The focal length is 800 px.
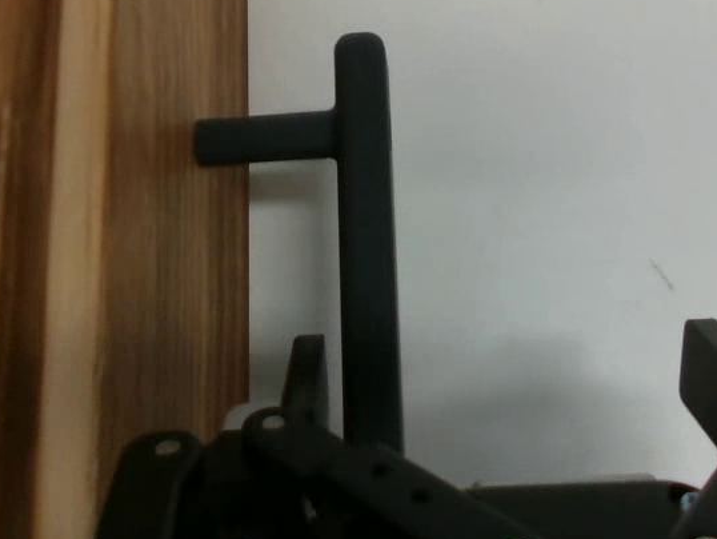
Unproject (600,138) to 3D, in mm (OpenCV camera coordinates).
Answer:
(82, -45, 274)

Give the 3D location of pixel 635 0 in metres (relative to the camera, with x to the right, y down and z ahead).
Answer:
(0.097, -0.094, 0.282)

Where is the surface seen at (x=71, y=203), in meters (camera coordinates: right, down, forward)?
(-0.061, -0.014, 0.174)

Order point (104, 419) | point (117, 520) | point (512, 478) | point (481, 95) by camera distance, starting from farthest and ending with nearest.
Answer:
point (481, 95) > point (512, 478) > point (104, 419) > point (117, 520)

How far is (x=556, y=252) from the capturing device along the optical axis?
0.27m

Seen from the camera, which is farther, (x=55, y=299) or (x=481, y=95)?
(x=481, y=95)

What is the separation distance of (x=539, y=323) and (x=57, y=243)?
0.16 metres

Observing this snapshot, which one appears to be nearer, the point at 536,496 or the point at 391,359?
the point at 536,496

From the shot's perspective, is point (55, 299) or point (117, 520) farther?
point (55, 299)

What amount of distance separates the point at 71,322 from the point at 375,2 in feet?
0.60

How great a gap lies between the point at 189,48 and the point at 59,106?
6.8 cm

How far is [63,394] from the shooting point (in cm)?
16.4

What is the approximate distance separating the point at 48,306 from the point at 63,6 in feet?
0.23

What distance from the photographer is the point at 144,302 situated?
0.628 ft

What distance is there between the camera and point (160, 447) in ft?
0.42

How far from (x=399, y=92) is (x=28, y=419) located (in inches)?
7.05

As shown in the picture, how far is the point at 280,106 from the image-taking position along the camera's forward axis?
0.30m

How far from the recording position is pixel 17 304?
16.3 centimetres

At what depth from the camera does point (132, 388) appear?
182mm

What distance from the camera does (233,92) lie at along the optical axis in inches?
10.94

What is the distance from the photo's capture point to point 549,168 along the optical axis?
0.28 metres

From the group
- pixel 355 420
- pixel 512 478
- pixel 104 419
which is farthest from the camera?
pixel 512 478

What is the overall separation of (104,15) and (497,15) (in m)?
0.15
